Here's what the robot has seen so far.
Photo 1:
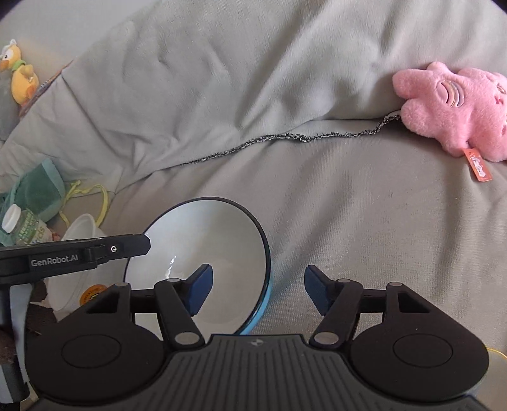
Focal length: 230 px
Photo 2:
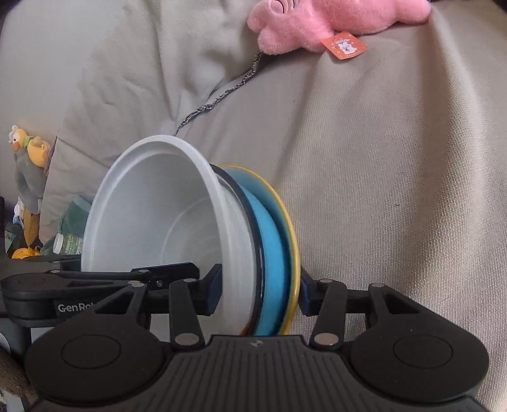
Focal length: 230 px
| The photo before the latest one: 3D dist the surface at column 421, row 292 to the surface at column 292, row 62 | 30 cm |
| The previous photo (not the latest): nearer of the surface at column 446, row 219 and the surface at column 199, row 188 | the surface at column 446, row 219 |
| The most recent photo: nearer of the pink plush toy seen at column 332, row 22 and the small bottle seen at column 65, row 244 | the pink plush toy |
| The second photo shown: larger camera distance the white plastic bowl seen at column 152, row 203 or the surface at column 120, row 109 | the surface at column 120, row 109 |
